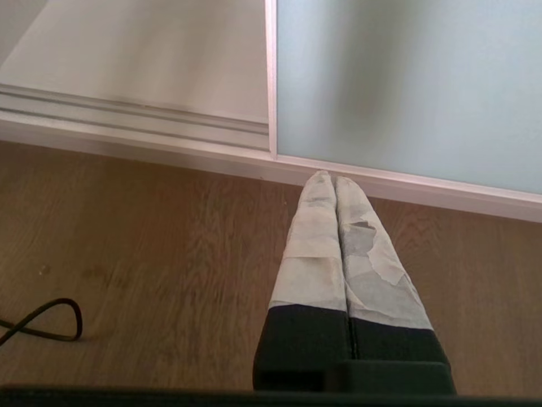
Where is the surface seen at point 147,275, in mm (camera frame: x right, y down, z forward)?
(-241, 142, 736)

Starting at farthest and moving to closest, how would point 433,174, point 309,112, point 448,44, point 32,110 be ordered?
point 32,110 → point 433,174 → point 309,112 → point 448,44

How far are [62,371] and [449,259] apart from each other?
76.9 centimetres

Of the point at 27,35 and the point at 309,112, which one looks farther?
the point at 27,35

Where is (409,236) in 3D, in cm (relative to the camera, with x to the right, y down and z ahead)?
(29.9, 7.1, 76.2)

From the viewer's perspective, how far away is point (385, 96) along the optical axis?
0.540m

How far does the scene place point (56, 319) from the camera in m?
0.700

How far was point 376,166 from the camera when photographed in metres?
0.712

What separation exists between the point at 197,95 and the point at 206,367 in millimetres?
569

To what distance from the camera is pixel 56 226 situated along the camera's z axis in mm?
781

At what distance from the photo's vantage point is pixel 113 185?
822 millimetres

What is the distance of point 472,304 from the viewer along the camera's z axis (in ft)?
2.289

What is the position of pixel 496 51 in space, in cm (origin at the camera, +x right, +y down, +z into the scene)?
(28.3, -19.0, 43.0)

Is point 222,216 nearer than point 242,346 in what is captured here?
No

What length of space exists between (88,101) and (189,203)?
32.0cm

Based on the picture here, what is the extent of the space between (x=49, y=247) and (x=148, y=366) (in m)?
0.318

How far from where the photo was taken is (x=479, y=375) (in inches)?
25.28

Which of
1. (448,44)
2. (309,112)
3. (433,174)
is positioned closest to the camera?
(448,44)

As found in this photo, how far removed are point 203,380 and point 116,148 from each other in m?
0.518

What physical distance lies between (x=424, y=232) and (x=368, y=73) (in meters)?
0.409

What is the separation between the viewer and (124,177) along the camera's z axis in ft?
2.723

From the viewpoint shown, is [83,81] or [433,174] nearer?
[433,174]

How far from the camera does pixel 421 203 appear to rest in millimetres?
788
